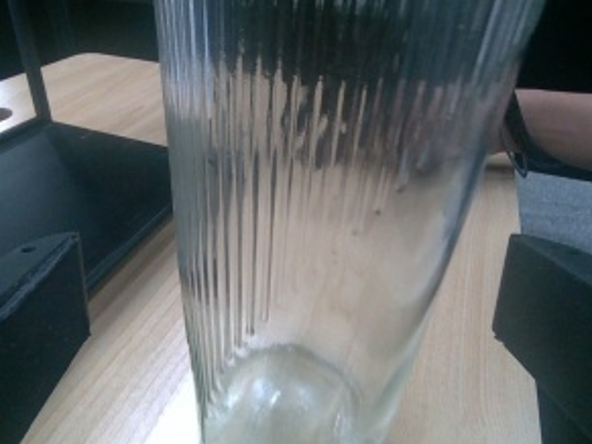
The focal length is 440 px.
**Question:** Camera-to-point (5, 29) range in inches? Format: JSON
**Answer:** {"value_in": 59.7}

**Question:** Depth of point (434, 62) from the viewer in inches? Format: JSON
**Answer:** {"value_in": 3.0}

**Question:** Point (98, 440) is less than 10 inches from camera, true? Format: JSON
**Answer:** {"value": true}

